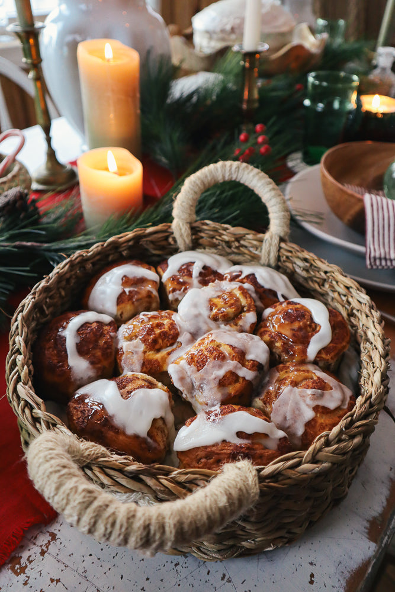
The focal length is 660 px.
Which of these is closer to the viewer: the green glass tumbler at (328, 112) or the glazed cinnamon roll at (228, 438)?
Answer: glazed cinnamon roll
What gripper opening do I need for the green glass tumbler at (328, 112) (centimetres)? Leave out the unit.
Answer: 7.5
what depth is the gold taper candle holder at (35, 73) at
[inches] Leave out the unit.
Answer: 33.1
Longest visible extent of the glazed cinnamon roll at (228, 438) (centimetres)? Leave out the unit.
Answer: 8.4
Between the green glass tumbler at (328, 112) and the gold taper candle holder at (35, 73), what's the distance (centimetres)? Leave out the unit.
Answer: 40.2
